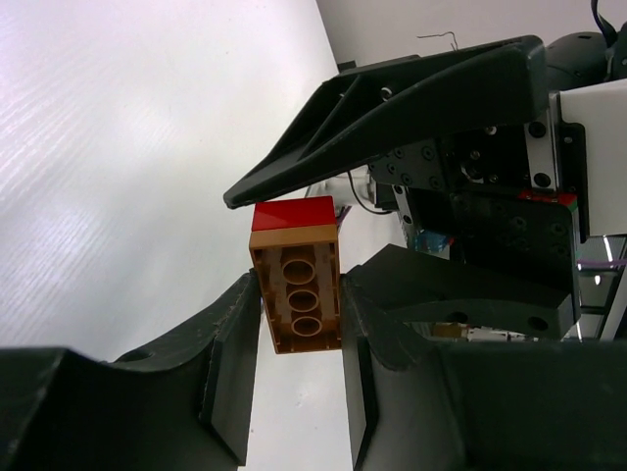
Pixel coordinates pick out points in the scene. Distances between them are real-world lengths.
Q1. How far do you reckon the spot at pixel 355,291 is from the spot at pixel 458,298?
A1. 6.9 centimetres

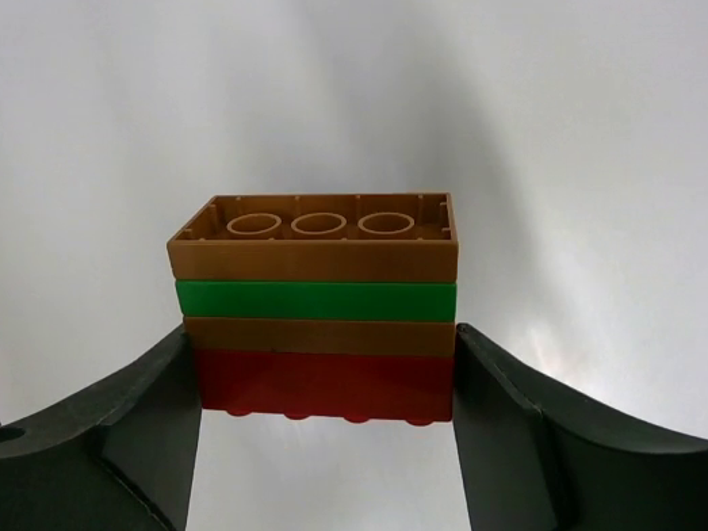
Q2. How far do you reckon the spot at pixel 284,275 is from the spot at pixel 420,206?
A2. 3.8 centimetres

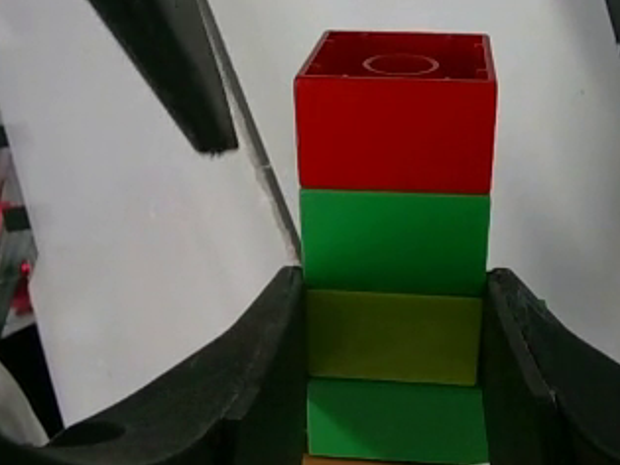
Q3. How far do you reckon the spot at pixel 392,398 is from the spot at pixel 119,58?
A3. 49.1 centimetres

